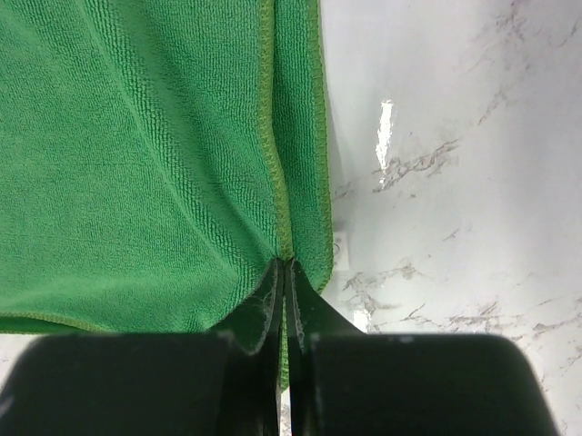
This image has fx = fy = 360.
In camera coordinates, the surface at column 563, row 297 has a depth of 17.4cm.
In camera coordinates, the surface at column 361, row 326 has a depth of 20.0cm.
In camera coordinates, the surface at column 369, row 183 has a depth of 16.3cm.
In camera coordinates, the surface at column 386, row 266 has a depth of 18.1cm.
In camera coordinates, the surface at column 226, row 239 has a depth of 15.0cm.
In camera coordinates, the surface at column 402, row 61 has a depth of 13.9cm.
